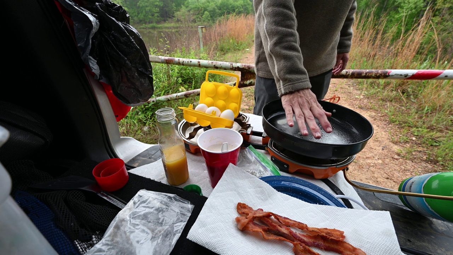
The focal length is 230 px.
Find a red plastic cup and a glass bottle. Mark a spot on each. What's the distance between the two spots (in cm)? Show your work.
Red plastic cup: pixel (215, 151), depth ≈ 43.4 cm
Glass bottle: pixel (172, 147), depth ≈ 45.8 cm
Difference in the image plane ≈ 8.8 cm
Depth difference = 45.8 - 43.4 = 2.4 cm
Distance = √(difference in the image plane² + depth difference²) = √(8.8² + 2.4²) = 9.1 cm
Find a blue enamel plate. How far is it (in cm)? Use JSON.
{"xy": [302, 190], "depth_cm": 42.7}
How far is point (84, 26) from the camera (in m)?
0.462
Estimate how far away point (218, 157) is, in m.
0.419
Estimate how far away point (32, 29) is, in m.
0.451
